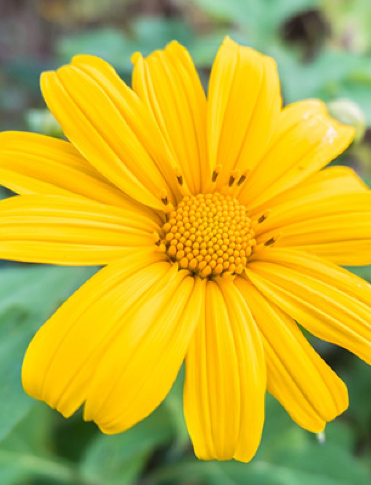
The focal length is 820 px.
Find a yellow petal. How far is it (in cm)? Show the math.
Location: (225, 379)
Edge pixels: (225, 283), (225, 459)
Span in the image = 459 − 283 = 176 px
True span ≈ 4.5 cm
Depth = focal length × true span / span in the image = 820 × 4.5 / 176 = 21.0 cm
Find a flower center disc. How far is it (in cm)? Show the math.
Location: (209, 235)
Edge pixels: (164, 224), (252, 246)
Span in the image = √((252 − 164)² + (246 − 224)²) = 91 px
True span ≈ 2.6 cm
Depth = focal length × true span / span in the image = 820 × 2.6 / 91 = 23.4 cm
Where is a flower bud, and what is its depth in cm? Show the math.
Location: (348, 116)
Edge pixels: (334, 101), (364, 133)
Span in the image = √((364 − 334)² + (133 − 101)²) = 44 px
True span ≈ 1.6 cm
Depth = focal length × true span / span in the image = 820 × 1.6 / 44 = 29.8 cm
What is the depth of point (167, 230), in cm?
23.8
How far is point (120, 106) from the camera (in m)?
0.231
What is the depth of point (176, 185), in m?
0.244
